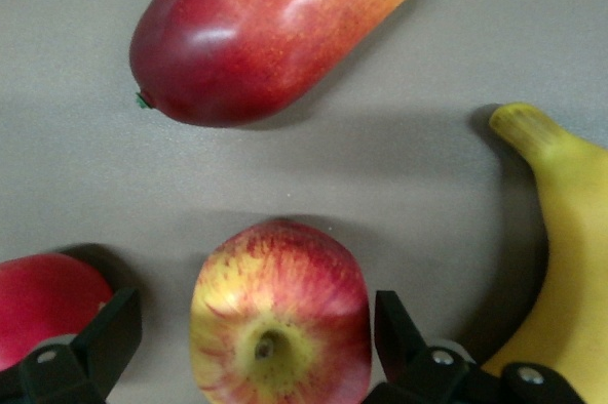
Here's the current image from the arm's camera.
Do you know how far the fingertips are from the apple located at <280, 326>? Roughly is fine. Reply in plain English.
Distance from the fingertips to the apple located at <280, 326>: 4 centimetres.

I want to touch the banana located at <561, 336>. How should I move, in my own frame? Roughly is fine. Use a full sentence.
The three-part move needed to put the fingertips on the banana located at <561, 336> is 12 centimetres right, 1 centimetre down and 1 centimetre back.

